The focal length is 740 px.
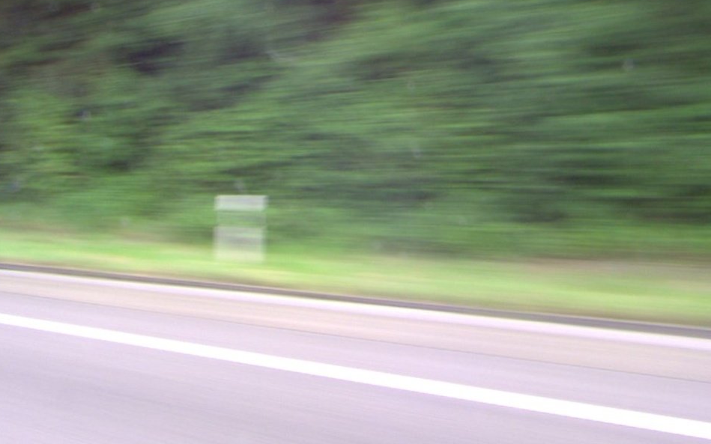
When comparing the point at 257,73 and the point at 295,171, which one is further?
the point at 257,73

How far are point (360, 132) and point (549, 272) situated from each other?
4.27 meters

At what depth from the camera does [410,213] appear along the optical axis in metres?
12.2

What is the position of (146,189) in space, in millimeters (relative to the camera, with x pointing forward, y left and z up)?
(16423, 4685, 716)

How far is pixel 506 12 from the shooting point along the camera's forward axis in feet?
41.4

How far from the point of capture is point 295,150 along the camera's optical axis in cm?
1368

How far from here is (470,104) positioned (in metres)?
12.0

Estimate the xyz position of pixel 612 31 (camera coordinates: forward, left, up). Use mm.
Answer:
(10002, -3530, 2527)

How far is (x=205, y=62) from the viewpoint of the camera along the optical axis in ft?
48.4

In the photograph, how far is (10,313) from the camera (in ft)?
27.9

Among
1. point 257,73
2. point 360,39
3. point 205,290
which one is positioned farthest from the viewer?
point 257,73

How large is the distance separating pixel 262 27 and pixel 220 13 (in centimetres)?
86

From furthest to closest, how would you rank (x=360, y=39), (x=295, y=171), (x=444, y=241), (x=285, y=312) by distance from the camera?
1. (x=295, y=171)
2. (x=360, y=39)
3. (x=444, y=241)
4. (x=285, y=312)

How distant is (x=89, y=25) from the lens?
18172 millimetres

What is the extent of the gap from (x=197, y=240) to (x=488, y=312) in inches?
280

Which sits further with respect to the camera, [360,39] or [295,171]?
[295,171]

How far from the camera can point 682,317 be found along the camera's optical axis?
744cm

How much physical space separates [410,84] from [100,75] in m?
8.07

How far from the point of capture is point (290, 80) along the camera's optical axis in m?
14.2

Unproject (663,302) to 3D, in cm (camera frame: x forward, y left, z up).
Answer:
(808, -335, -84)

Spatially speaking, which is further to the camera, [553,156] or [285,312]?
[553,156]

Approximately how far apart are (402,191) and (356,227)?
1.03 meters

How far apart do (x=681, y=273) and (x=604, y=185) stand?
2897mm
